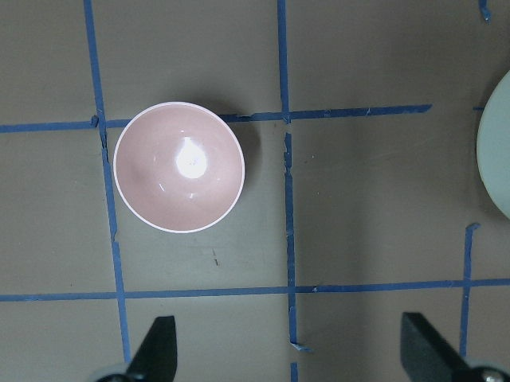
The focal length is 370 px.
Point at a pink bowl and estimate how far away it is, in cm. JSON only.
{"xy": [179, 162], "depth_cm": 47.9}
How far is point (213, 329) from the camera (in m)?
0.526
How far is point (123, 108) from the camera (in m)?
0.476
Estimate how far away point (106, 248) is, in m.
0.509
